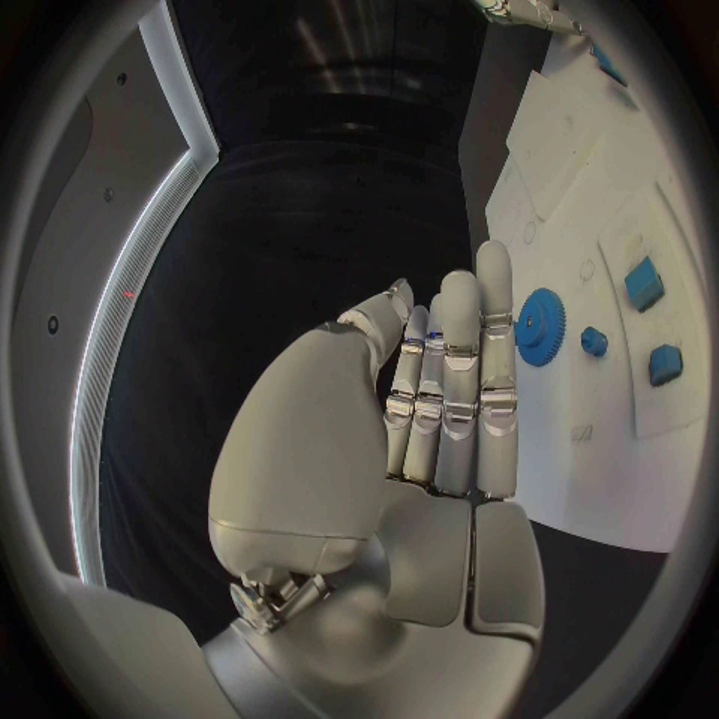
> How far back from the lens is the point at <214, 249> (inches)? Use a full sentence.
From the viewpoint of this photo, the point at <214, 249> is 30.5 inches away.
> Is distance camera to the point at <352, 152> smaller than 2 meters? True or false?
true
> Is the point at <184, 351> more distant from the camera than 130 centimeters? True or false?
false
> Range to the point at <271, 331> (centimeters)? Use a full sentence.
From the viewpoint of this photo, the point at <271, 331> is 65.9 centimeters away.
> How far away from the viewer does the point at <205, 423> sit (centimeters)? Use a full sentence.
The distance from the camera to the point at <205, 423> is 58.9 centimeters.
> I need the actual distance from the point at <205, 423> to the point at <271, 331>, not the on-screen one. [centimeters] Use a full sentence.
distance from the point at <205, 423> to the point at <271, 331> is roughly 36.1 centimeters
